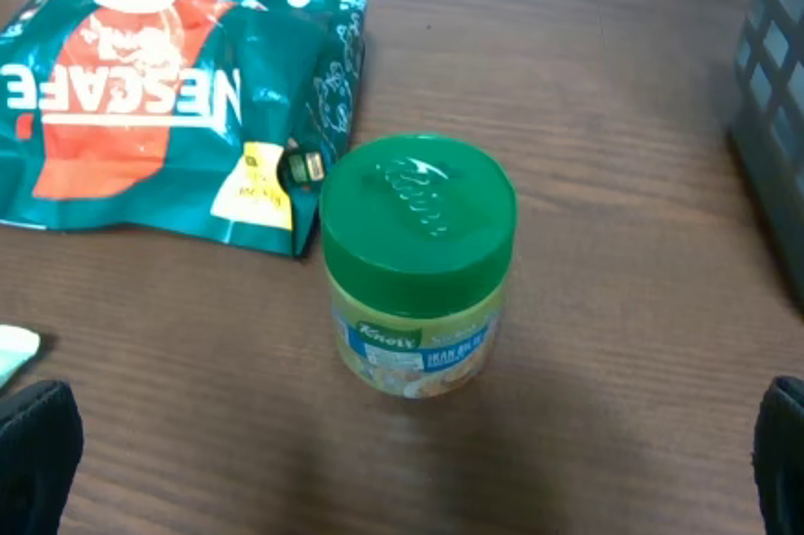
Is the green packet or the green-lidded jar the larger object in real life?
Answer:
green packet
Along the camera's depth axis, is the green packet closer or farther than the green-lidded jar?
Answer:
farther
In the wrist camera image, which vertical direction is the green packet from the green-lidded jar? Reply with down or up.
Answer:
up
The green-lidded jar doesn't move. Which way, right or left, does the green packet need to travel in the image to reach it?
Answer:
right
